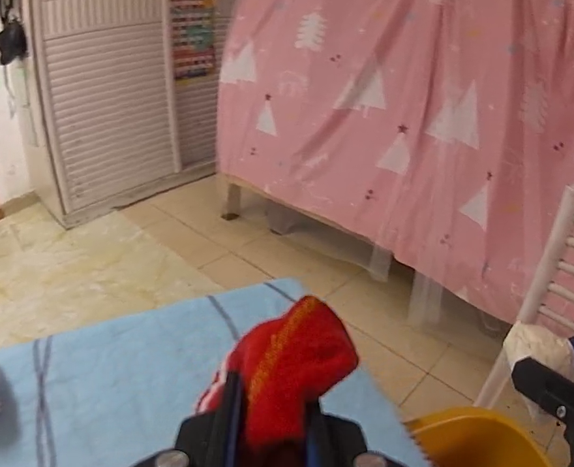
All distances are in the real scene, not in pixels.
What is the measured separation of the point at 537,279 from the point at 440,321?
97.4 cm

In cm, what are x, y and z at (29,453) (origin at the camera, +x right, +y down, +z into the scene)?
(-17.8, 14.4, 20.2)

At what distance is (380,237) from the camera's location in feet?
4.688

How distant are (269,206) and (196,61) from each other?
1.028m

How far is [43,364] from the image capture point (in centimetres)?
27.4

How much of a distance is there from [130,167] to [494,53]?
1.899m

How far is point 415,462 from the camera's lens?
0.726ft

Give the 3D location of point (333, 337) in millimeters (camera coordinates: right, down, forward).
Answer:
(14, 30, 115)

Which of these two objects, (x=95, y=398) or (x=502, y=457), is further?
(x=502, y=457)

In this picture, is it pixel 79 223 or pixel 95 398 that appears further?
pixel 79 223

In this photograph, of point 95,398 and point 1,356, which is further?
point 1,356

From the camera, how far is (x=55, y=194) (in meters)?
1.915

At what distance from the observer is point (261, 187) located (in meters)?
1.792

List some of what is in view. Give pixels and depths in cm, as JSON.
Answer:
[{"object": "pink curtain", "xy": [492, 110], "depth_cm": 110.3}, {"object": "blue tablecloth", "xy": [107, 377], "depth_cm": 27.1}, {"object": "bin", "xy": [492, 456], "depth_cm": 37.8}, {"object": "paper ball", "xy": [541, 348], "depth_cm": 16.8}, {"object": "red sock", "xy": [293, 384], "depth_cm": 9.8}]

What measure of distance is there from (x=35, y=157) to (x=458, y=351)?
230.8cm

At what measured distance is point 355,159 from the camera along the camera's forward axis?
1463mm

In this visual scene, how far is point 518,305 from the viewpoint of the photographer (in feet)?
3.706

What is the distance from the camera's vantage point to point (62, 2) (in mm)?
1477
